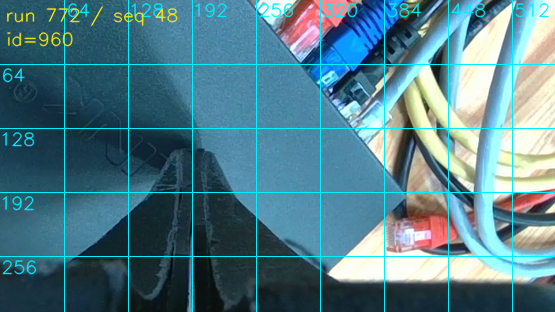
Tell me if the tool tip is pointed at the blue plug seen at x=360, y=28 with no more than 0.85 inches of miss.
No
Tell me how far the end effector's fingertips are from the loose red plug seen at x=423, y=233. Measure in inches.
4.8 inches
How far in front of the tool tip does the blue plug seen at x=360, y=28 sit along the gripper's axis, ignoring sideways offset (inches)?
1.6 inches
